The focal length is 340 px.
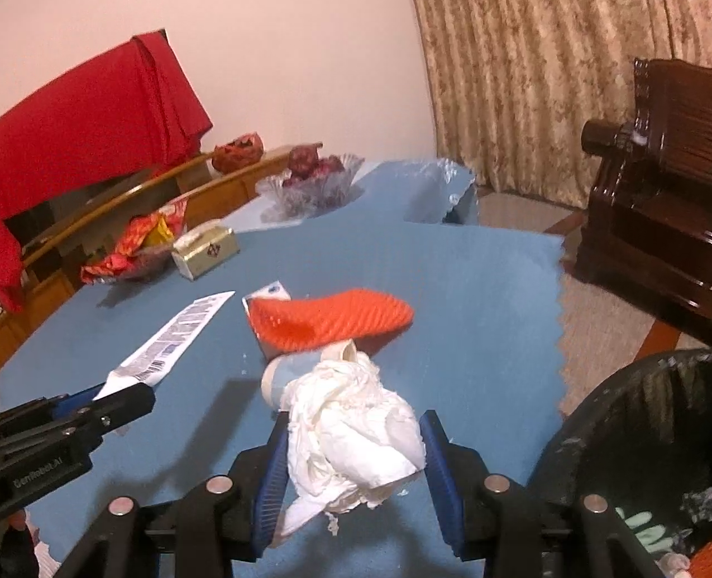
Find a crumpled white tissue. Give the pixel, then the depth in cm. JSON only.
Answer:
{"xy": [352, 442], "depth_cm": 9.9}

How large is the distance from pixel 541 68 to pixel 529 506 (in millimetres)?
2292

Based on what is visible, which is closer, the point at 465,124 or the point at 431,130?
the point at 465,124

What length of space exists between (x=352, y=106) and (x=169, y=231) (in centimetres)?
169.5

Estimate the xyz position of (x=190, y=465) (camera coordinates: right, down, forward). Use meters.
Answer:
(-0.149, 0.153, 0.250)

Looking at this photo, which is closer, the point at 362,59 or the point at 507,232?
the point at 507,232

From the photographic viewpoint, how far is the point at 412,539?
0.17 m

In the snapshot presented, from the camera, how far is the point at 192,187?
1375 mm

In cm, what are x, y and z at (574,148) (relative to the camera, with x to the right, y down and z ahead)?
(128.8, -88.7, 162.5)

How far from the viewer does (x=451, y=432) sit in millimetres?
234

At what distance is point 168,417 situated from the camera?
30.8 cm

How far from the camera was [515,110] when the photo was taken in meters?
1.82

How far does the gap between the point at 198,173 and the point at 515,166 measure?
191.6 cm

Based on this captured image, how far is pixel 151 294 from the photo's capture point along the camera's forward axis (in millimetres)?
617

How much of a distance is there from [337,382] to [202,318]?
14.4 cm

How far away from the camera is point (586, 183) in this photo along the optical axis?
5.482ft

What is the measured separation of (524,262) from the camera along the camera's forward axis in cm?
40.3

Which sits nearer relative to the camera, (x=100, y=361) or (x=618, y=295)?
(x=100, y=361)

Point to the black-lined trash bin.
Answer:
[692,425]
